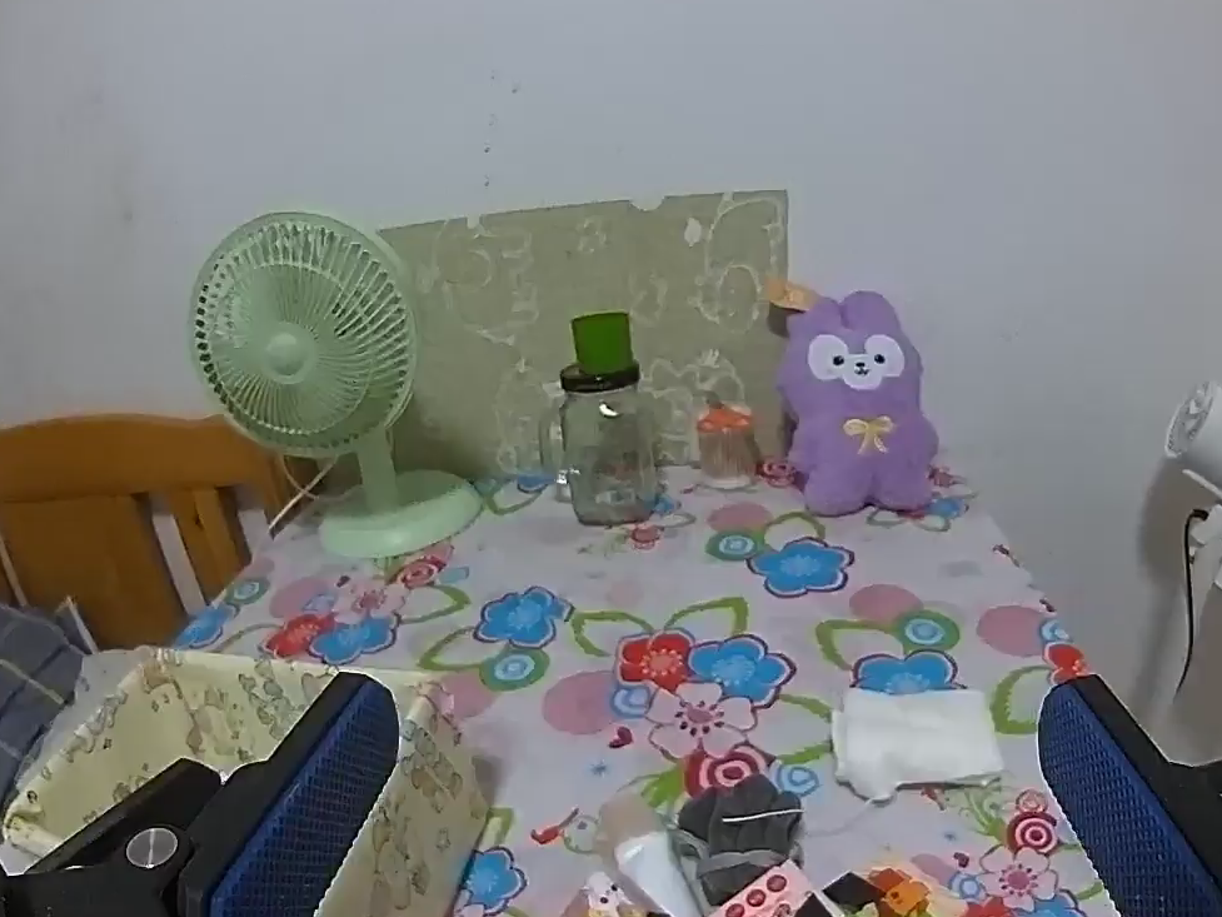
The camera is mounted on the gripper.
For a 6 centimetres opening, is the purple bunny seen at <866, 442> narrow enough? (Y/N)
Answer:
N
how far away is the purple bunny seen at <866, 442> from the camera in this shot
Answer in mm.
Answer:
678 millimetres
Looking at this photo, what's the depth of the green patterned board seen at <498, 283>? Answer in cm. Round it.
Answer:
77 centimetres
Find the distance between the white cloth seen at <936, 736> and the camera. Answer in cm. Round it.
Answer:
38 centimetres
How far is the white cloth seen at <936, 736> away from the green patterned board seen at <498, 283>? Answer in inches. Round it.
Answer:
24 inches
